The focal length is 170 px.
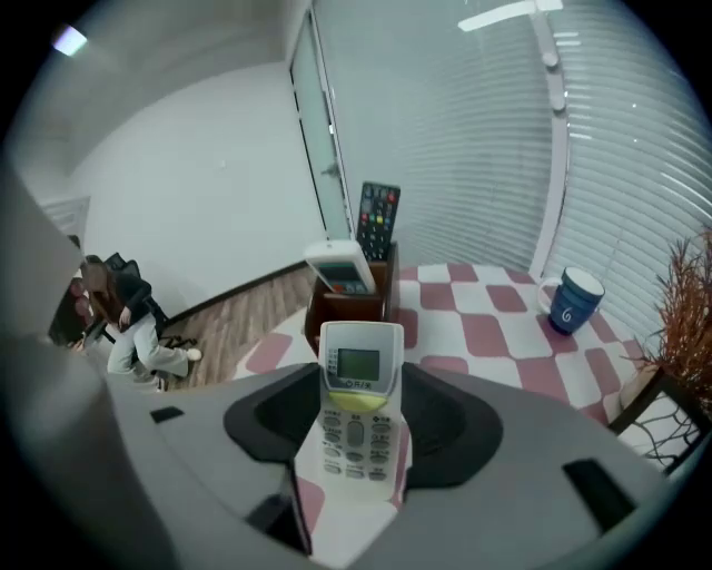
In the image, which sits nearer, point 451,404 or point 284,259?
point 451,404

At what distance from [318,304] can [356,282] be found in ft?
0.22

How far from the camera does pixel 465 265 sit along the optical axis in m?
0.38

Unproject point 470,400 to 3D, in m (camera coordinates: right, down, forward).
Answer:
(0.038, 0.040, 0.045)

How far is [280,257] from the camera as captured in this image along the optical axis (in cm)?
201.7

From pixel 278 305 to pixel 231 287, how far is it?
88.4cm

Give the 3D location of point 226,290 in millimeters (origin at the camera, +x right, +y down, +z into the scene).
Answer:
(-1742, 75, 1862)

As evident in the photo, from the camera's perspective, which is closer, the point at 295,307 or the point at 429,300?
the point at 429,300

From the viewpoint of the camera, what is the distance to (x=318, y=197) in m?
1.81

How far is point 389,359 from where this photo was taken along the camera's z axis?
0.09 m

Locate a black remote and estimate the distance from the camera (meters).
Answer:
(378, 222), 0.211 meters

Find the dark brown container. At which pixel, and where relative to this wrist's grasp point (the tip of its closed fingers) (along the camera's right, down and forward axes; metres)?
[328, 307], offset (-0.036, -0.020, 0.124)

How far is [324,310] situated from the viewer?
0.745ft

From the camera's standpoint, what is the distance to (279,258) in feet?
6.62

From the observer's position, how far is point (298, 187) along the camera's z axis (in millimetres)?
1715

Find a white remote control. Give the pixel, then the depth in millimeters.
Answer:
[357,406], 83 millimeters

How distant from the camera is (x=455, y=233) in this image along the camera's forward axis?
19.81 inches

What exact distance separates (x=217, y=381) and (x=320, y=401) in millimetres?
1507

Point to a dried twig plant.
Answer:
(680,300)

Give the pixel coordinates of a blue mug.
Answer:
[575, 300]

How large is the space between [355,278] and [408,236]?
2.056ft
